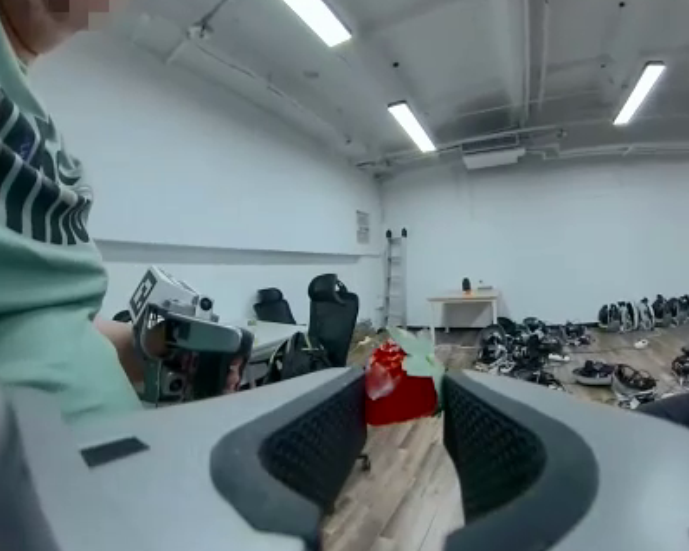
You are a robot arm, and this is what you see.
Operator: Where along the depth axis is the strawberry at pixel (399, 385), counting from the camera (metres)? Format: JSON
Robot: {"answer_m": 0.10}
